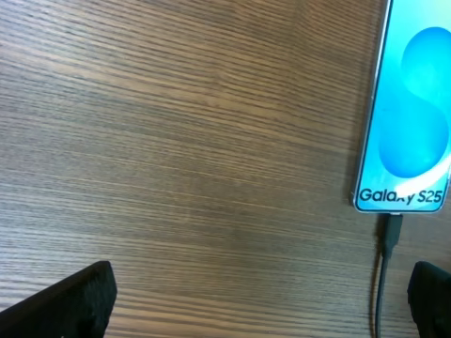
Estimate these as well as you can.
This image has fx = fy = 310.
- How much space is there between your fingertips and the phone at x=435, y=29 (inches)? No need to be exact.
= 7
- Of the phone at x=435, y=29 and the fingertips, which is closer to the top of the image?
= the phone at x=435, y=29
